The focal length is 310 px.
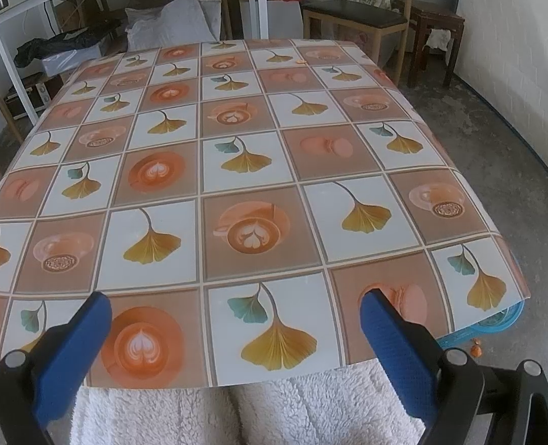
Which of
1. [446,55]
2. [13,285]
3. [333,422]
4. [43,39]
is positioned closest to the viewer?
[333,422]

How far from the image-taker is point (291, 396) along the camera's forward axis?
0.682 ft

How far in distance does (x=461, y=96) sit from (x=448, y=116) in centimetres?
32.9

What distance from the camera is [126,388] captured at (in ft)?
0.61

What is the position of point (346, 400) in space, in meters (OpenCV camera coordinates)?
(0.058, 0.132, 0.202)

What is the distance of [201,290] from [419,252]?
18.7 centimetres

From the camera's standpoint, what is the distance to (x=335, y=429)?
191 mm

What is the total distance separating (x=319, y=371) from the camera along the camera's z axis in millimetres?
204

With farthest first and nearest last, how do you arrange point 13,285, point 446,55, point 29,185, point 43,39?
1. point 446,55
2. point 43,39
3. point 29,185
4. point 13,285

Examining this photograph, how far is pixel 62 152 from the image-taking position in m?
0.35

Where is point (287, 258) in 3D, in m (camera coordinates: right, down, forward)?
(0.011, 0.029, 0.252)

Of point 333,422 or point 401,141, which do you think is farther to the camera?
point 401,141

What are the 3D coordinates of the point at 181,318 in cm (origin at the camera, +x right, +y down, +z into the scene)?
(-6.7, 7.2, 21.8)

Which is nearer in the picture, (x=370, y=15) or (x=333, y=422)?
(x=333, y=422)

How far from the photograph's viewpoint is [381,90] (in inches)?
17.60

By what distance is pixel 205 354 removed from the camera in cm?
20.5

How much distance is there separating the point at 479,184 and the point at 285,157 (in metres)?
1.02

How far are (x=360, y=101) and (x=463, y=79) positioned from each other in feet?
5.54

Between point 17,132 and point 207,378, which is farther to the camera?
point 17,132

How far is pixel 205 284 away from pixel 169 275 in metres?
0.03

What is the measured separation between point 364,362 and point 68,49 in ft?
4.81

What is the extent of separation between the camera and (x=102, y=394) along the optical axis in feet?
0.60

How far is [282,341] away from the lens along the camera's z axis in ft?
0.69
